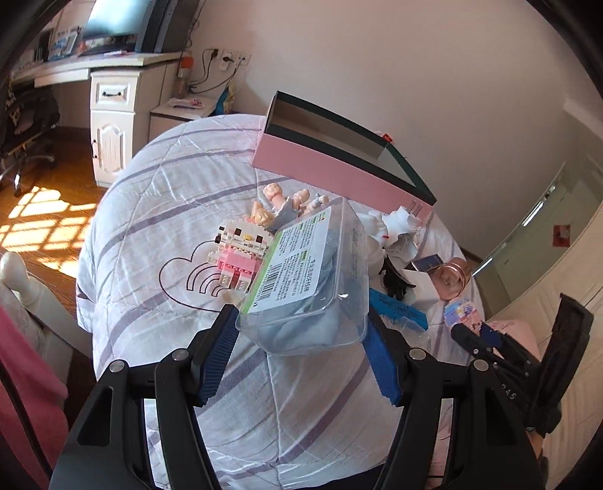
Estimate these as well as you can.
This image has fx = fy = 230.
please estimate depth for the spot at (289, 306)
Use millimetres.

93 millimetres

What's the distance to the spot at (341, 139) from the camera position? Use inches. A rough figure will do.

18 inches

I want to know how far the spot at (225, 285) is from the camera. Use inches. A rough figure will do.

6 inches

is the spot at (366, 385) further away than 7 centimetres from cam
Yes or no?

yes

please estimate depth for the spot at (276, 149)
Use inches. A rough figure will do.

10 inches

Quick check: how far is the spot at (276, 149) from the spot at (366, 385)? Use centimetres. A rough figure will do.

25 centimetres

